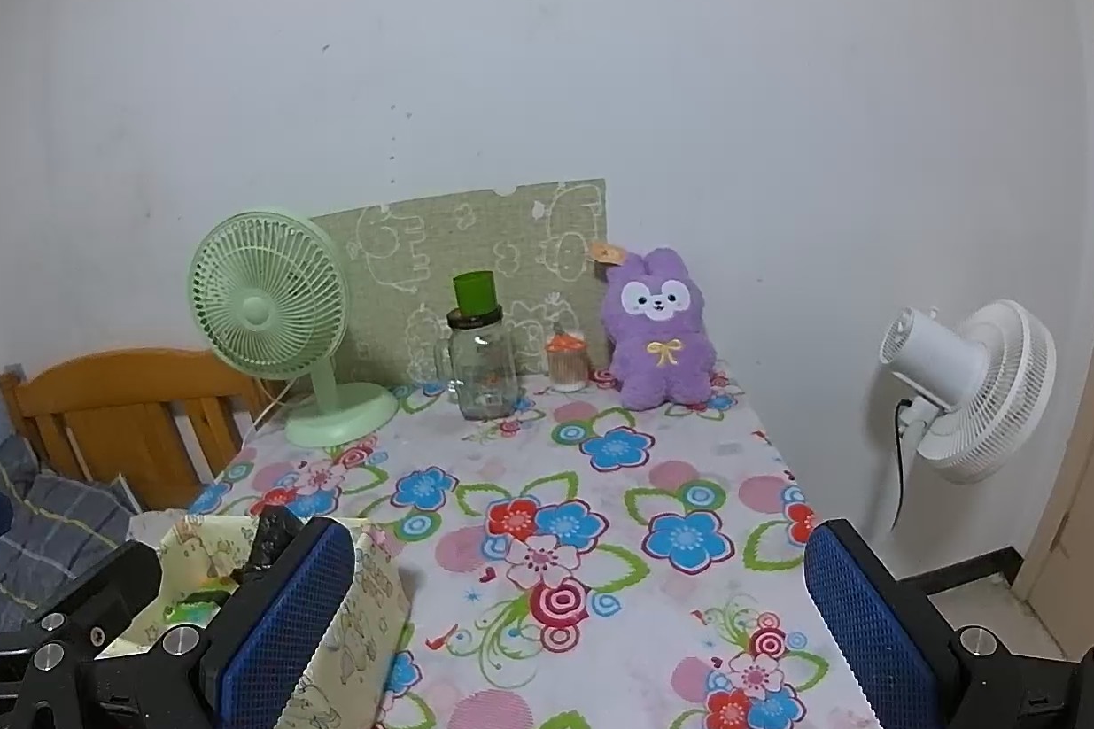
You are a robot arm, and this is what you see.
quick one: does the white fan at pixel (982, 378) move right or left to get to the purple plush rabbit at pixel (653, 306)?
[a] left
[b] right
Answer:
a
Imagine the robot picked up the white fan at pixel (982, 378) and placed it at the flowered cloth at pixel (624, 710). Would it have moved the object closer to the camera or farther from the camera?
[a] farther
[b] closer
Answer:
b
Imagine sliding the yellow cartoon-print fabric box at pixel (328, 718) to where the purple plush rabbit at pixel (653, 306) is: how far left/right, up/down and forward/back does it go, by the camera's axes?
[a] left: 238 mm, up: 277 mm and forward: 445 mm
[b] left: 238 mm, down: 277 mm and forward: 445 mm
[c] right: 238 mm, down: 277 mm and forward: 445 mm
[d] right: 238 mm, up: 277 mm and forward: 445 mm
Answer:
d
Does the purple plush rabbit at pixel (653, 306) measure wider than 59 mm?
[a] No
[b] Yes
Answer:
b
